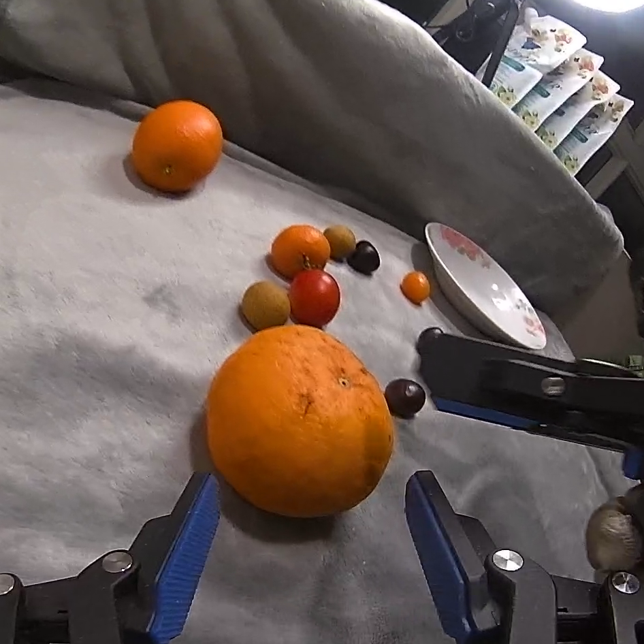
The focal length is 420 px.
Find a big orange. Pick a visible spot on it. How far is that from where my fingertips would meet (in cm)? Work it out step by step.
Where the fingertips would meet: pixel (315, 481), depth ≈ 13.1 cm
Big orange: pixel (298, 422), depth ≈ 12.7 cm
Ahead = object depth − fingertip depth = 12.7 − 13.1 = -0.4 cm
Right of the fingertips ≈ -0.5 cm
Down from the fingertips ≈ -1.9 cm
Straight-line distance = √(ahead² + right² + down²) = √((-0.4)² + (-0.5)² + (-1.9)²) = 2.0 cm
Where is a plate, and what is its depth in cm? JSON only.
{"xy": [484, 293], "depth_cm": 45.4}
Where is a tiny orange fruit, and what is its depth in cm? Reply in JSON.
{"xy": [178, 139], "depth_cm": 22.7}
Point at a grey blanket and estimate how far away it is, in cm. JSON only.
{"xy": [7, 329], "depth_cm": 13.5}
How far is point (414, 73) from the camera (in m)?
0.300
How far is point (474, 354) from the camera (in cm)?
11.2
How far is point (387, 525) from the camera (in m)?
0.181
